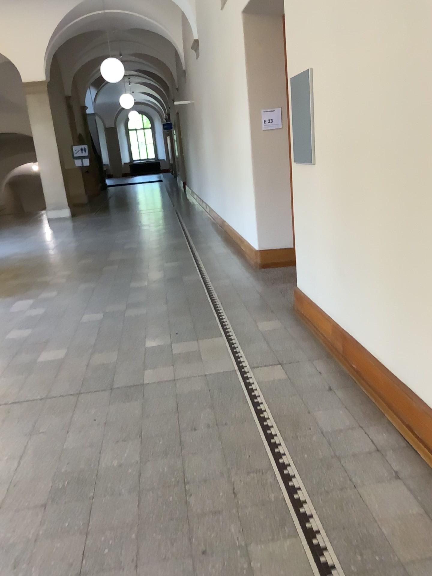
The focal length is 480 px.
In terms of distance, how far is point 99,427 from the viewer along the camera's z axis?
260 cm

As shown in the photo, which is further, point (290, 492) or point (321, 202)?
point (321, 202)

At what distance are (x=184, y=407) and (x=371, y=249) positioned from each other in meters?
1.34

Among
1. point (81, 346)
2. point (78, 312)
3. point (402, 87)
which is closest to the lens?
point (402, 87)

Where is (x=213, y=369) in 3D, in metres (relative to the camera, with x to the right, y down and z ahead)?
(-0.01, 0.58, 3.18)

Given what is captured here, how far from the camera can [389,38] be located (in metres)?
2.04

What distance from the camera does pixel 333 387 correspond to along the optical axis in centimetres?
281

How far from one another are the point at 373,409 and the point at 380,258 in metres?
0.80

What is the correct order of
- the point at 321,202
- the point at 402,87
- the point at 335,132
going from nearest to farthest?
the point at 402,87, the point at 335,132, the point at 321,202

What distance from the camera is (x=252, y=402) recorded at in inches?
107

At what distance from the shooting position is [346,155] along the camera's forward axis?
2.63 metres

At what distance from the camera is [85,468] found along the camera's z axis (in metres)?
2.27

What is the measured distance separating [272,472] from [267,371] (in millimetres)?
994

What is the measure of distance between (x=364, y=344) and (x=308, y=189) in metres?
1.22

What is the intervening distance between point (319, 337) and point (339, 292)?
0.50 m

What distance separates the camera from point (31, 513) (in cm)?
202

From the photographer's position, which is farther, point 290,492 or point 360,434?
point 360,434

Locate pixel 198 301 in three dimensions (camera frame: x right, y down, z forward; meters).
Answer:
(-0.16, 0.19, 4.55)

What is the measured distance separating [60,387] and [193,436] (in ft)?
3.65

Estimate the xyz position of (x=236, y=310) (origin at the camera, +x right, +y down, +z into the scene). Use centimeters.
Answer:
(19, 25, 422)

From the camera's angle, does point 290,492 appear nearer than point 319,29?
Yes

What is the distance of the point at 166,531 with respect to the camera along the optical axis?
186 centimetres

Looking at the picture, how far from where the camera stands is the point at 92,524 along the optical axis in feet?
6.31
